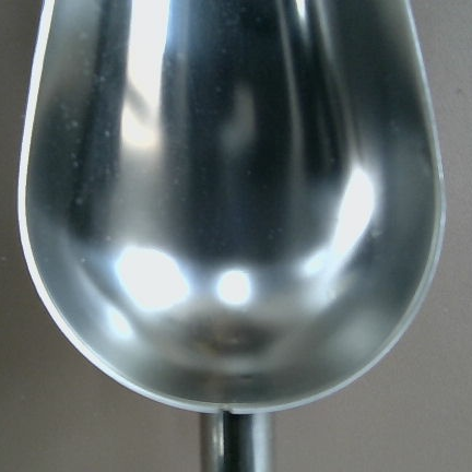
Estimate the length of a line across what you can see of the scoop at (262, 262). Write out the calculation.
True size ≈ 8.8 cm
Edges: (27, 262), (436, 262)
Size in the image = 436 − 27 = 409 px
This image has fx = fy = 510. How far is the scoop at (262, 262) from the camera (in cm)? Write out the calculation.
Depth = focal length × true size / size in the image = 510 × 8.8 / 409 = 11.0 cm
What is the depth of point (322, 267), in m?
0.10
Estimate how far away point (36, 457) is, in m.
0.20
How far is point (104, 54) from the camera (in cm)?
9.6
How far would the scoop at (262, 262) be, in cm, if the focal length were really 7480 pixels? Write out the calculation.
Depth = focal length × true size / size in the image = 7480 × 8.8 / 409 = 160.9 cm
